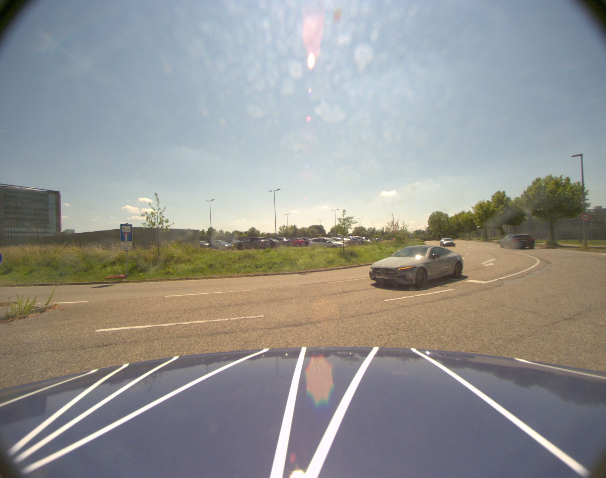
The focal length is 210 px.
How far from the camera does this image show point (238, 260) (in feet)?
46.3

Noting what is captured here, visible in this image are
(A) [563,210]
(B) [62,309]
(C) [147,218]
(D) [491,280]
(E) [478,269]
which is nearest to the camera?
(B) [62,309]

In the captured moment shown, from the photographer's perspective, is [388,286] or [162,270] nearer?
[388,286]

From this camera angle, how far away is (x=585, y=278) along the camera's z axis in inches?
333

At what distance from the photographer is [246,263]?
1389 centimetres

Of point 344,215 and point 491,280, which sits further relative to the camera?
point 344,215

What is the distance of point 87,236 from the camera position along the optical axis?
20486mm

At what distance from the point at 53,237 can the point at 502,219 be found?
64781mm

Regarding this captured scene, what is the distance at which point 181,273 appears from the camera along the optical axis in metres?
12.2

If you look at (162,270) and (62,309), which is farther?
(162,270)

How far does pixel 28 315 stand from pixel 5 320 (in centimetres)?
32

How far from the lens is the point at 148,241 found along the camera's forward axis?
56.0 ft

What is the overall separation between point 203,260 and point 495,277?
51.2 ft

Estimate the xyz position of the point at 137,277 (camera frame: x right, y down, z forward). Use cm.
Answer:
(-917, 198, 1171)

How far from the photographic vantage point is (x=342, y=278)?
1096 cm

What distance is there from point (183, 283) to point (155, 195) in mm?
6549

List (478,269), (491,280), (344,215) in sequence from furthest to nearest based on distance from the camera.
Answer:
(344,215) → (478,269) → (491,280)

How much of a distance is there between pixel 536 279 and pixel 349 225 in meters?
11.5

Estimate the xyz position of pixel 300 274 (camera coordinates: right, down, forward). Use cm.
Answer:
(-24, 195, 1273)

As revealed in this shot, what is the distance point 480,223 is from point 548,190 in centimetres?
2830

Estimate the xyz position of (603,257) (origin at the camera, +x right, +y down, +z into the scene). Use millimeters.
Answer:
(20070, 1081, 14279)

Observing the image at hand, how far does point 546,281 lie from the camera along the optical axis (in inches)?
324

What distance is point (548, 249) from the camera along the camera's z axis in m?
21.6
